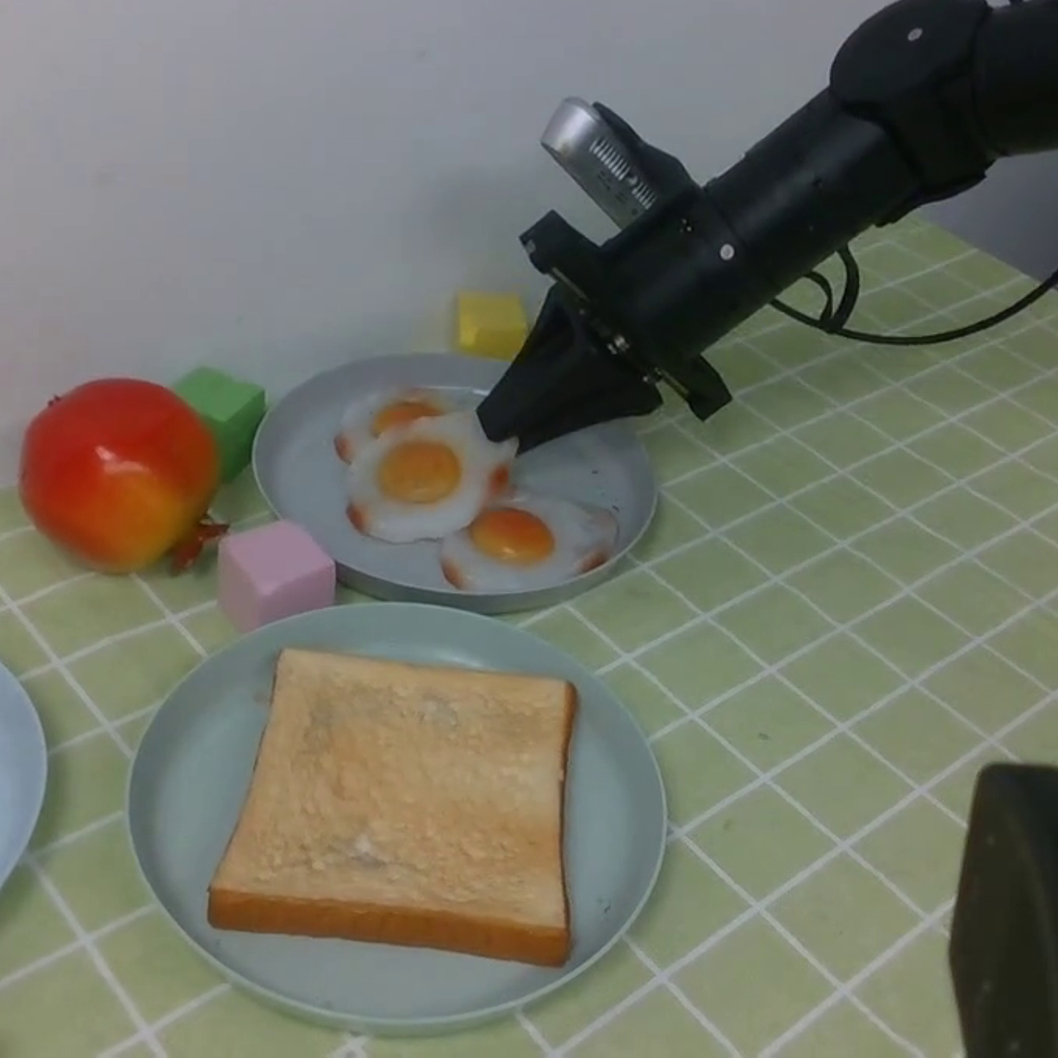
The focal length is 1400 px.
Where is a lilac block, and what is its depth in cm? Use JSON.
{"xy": [280, 578], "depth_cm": 55.0}
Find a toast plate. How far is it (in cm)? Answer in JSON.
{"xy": [376, 990], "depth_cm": 45.4}
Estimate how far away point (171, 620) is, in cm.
58.0
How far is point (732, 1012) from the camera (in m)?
0.48
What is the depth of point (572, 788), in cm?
53.0
